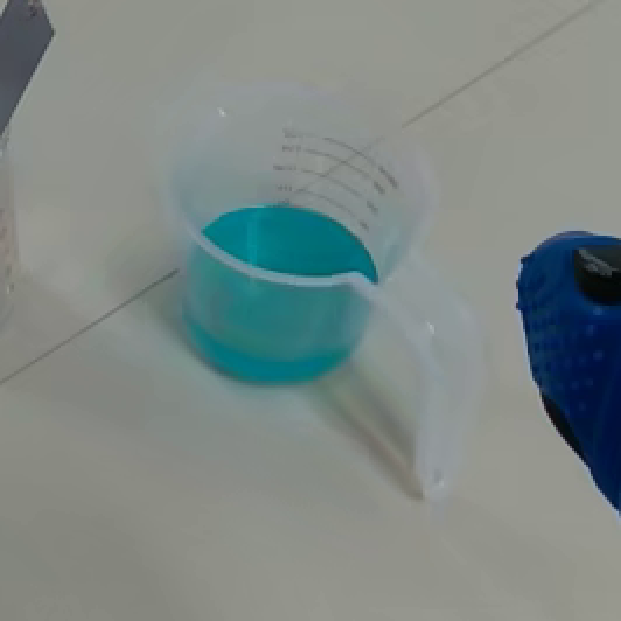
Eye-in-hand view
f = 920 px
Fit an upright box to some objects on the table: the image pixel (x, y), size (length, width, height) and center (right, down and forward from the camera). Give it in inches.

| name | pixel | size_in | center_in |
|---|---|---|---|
| measuring cup | [297, 222] | [5.1, 3.7, 3.2] | [0.0, -0.3, 13.4] |

